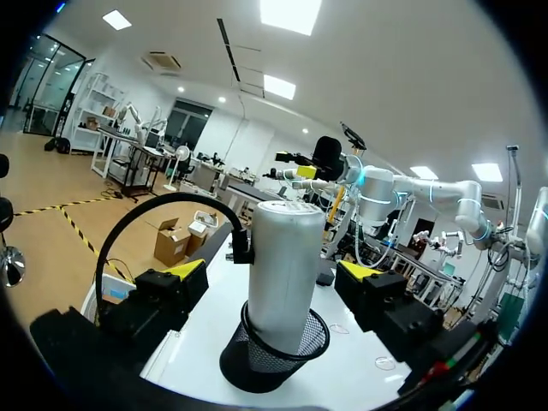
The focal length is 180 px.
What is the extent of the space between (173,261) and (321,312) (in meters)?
1.364

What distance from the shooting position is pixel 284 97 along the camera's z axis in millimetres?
3161

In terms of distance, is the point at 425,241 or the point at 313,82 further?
the point at 425,241

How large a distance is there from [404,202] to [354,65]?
6.122ft

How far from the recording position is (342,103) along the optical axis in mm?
2522

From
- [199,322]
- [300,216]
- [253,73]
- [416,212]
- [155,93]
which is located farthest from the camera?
[416,212]

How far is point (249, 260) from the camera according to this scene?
11.3 centimetres

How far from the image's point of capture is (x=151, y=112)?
13.937 ft

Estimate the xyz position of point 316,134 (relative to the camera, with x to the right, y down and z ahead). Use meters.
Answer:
(1.068, -1.668, 4.251)

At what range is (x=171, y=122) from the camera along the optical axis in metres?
5.019

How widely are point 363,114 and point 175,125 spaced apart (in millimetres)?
5511

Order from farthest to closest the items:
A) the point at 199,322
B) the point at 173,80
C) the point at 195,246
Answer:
the point at 173,80 → the point at 195,246 → the point at 199,322

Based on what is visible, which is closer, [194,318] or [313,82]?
[194,318]

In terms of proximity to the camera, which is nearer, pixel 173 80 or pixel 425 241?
pixel 425 241

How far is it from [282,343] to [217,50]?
3.351m

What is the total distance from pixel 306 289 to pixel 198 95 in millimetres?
5793

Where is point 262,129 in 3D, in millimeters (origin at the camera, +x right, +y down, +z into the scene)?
(-333, -2070, 5019)

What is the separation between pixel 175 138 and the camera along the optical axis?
5026 millimetres

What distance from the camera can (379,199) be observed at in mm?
460

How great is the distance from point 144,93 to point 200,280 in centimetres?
593.1

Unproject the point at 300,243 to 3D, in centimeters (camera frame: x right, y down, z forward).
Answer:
(1.6, 2.6, 10.5)

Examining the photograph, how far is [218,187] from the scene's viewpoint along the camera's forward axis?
4.039 metres

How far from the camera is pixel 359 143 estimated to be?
1.479 metres
